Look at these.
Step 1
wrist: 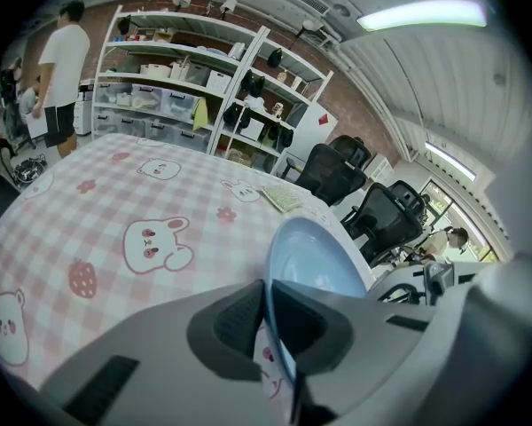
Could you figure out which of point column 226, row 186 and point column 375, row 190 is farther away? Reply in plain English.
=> Checking point column 226, row 186 against point column 375, row 190, the farther from the camera turns out to be point column 375, row 190.
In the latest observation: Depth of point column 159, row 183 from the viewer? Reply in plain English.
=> Point column 159, row 183 is at a depth of 19.4cm.
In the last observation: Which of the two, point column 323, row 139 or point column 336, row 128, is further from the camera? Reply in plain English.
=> Of point column 323, row 139 and point column 336, row 128, the camera is farther from point column 336, row 128.
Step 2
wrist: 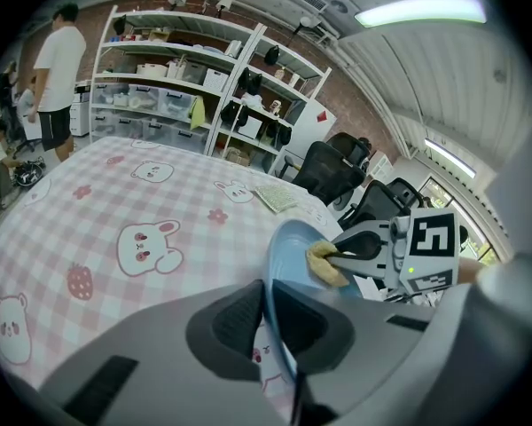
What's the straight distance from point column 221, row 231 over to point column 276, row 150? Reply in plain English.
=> A straight line from point column 221, row 231 to point column 276, row 150 would be 195.4cm long.
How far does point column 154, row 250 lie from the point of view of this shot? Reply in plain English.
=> The distance from the camera to point column 154, row 250 is 12.9cm.
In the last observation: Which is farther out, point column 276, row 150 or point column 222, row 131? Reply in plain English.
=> Comparing how far point column 276, row 150 and point column 222, row 131 are from the camera, the farther is point column 276, row 150.
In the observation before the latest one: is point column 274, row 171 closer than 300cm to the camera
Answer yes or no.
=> Yes
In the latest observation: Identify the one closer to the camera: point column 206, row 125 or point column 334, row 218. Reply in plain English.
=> Between point column 334, row 218 and point column 206, row 125, the nearer to the camera turns out to be point column 334, row 218.
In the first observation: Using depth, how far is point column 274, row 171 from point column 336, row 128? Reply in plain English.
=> The estimated distance from point column 336, row 128 to point column 274, row 171 is 167.1cm.
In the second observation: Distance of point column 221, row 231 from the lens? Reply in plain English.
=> The camera is separated from point column 221, row 231 by 20.2cm.
